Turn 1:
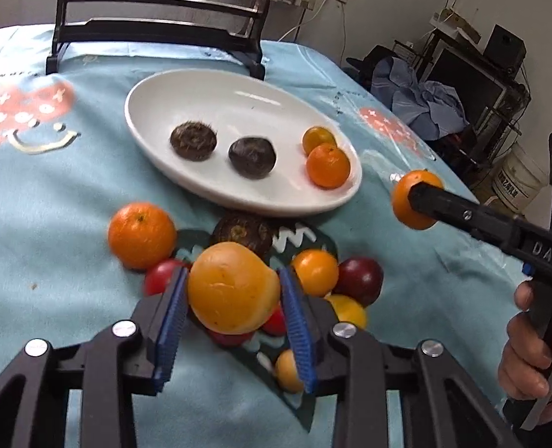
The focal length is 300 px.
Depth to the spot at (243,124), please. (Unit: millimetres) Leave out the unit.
343
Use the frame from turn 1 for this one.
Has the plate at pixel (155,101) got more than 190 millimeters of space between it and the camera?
Yes
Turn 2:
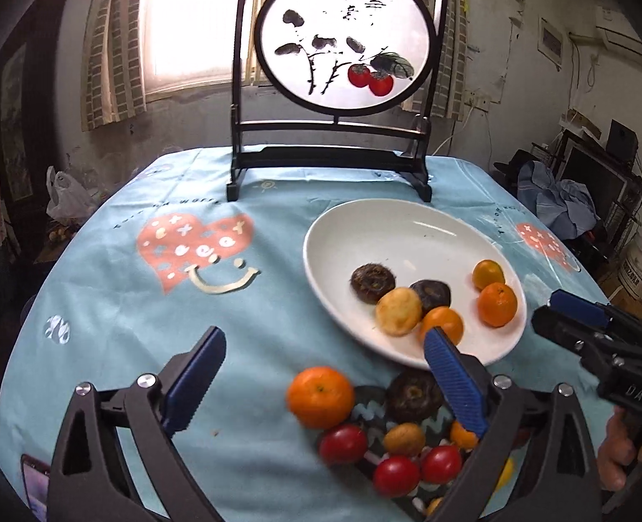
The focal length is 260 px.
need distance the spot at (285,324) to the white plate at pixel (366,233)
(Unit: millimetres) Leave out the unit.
160
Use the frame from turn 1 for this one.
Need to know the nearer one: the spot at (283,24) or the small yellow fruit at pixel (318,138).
small yellow fruit at pixel (318,138)
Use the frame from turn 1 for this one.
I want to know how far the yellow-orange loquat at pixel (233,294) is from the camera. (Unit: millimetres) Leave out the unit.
107
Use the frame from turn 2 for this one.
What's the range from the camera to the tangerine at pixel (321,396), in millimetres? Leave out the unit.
146
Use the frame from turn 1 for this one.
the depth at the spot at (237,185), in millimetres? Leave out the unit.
262
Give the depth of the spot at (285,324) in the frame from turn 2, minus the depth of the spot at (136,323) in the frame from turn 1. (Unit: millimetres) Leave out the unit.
144
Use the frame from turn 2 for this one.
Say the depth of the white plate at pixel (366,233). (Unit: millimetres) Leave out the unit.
319
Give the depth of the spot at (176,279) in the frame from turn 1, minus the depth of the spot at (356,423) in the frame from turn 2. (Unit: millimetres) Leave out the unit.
-53
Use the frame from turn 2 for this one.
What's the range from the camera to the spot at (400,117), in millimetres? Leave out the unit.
951
